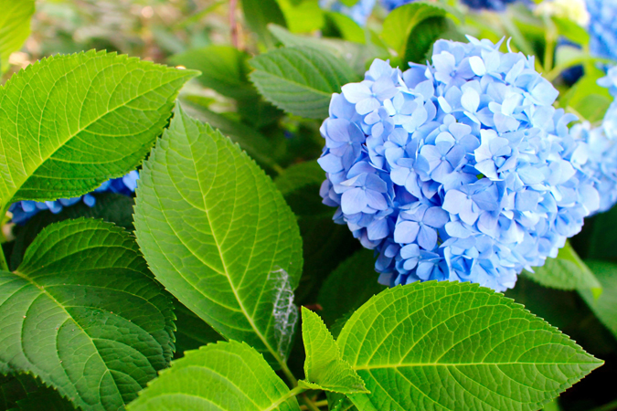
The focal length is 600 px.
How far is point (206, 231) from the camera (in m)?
0.28
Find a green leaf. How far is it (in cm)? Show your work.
Position in the image: (219, 237)
Endpoints: (166, 131), (283, 363)
Span in the image = sqrt((283 - 166)**2 + (363 - 131)**2) = 260 px
Real span ~ 12.5 cm
Depth = focal length * real span / span in the image = 600 * 12.5 / 260 = 28.8 cm
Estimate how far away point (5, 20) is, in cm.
35.3
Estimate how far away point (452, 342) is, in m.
0.28
